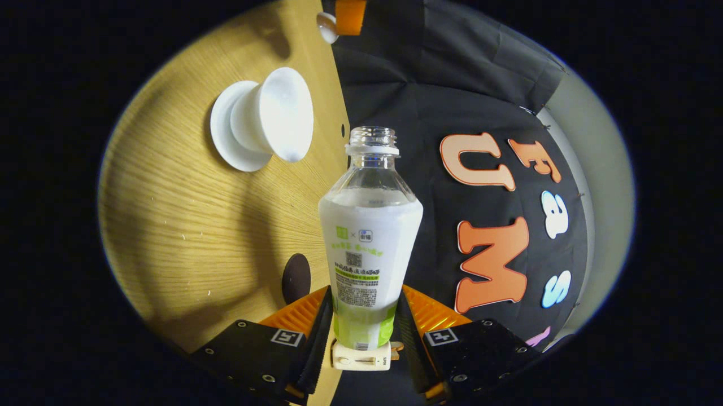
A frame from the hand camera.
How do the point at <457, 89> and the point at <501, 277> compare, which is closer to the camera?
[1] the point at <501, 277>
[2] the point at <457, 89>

1

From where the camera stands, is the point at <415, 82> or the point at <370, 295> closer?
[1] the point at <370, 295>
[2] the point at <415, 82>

1

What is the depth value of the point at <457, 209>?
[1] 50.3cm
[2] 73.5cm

1

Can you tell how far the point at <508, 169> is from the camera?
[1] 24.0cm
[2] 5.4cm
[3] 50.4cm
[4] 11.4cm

3

